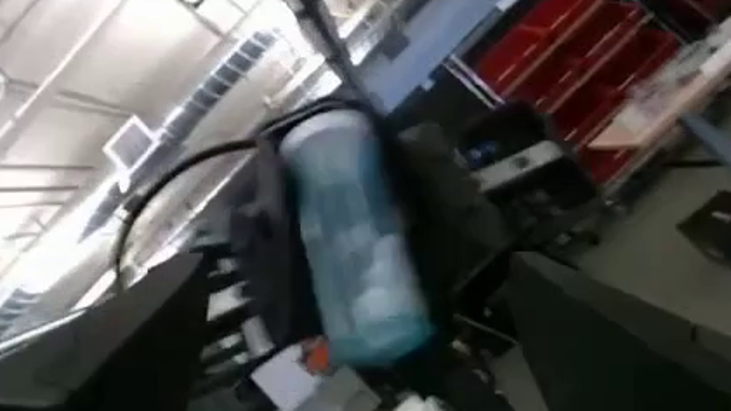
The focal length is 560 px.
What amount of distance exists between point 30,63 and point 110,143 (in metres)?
1.06

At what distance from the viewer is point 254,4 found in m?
3.56

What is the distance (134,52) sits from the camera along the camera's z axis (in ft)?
10.52

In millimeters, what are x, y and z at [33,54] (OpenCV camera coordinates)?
(-1735, -788, 2703)

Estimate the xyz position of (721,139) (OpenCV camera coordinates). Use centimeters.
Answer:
(145.3, -27.6, 245.3)

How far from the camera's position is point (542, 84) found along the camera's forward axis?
4.32 metres

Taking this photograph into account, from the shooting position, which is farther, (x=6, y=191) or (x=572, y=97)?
(x=572, y=97)

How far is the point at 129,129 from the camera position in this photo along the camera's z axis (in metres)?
3.74

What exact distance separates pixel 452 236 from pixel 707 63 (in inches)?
102.04

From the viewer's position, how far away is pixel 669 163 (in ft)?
13.85

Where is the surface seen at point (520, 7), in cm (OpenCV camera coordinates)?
(116.4, -151.5, 434.5)

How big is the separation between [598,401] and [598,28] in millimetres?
4670

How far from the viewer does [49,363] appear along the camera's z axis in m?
0.06

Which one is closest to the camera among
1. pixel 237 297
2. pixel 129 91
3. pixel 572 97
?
pixel 237 297

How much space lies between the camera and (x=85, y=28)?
2.81 metres

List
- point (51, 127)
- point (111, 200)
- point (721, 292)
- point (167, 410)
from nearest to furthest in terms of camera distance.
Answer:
1. point (167, 410)
2. point (721, 292)
3. point (51, 127)
4. point (111, 200)

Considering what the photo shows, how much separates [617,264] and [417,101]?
1.86 m

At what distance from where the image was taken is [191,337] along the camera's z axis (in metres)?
0.09

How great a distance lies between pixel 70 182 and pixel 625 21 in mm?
4198

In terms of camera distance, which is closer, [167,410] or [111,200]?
[167,410]

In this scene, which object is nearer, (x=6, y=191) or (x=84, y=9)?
(x=84, y=9)

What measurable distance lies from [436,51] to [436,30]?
0.17 meters

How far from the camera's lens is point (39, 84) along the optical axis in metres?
2.88
